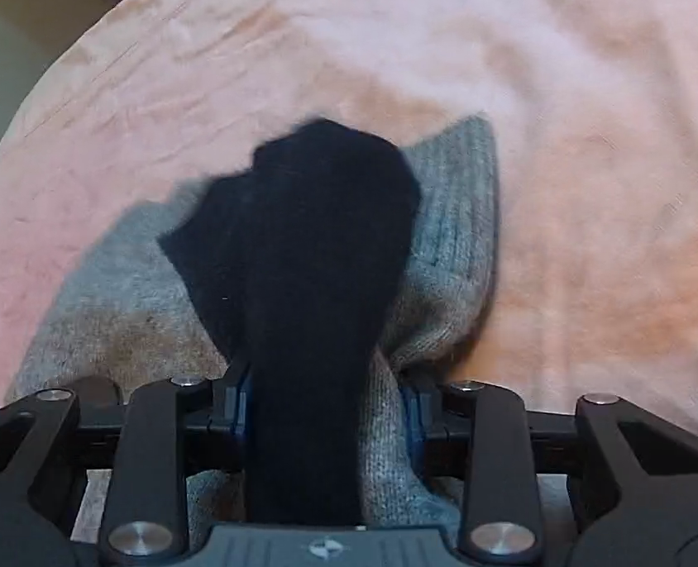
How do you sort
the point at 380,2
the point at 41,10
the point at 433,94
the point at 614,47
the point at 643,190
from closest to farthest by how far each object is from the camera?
the point at 643,190, the point at 614,47, the point at 433,94, the point at 380,2, the point at 41,10

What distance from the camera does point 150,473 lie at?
0.071 meters

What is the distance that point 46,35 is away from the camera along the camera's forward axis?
1.199 metres

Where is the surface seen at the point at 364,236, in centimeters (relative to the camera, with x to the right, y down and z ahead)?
(0.3, -1.0, 13.0)

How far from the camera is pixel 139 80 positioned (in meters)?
0.437

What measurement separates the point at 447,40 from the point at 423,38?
1.4 cm

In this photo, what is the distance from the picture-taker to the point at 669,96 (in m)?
0.139

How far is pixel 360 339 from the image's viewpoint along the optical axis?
0.118 meters

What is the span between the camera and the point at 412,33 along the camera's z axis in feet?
0.760

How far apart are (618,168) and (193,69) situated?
0.988 feet

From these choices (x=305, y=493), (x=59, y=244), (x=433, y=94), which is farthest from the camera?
(x=59, y=244)

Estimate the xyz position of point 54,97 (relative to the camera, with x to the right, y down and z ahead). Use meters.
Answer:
(-0.342, -0.210, 0.630)

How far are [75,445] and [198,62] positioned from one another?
13.32 inches

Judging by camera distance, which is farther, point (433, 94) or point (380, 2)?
point (380, 2)

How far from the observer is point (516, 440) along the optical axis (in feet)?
0.267

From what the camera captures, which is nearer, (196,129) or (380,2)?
(380,2)

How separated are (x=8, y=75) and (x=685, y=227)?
1318 mm

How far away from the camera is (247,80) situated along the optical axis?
311mm

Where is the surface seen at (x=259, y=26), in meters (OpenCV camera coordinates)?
(-0.052, -0.148, 0.333)

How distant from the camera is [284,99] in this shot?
0.910ft

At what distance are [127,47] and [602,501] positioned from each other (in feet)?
1.826

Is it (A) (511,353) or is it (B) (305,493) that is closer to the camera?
(B) (305,493)

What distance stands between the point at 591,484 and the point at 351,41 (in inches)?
8.96
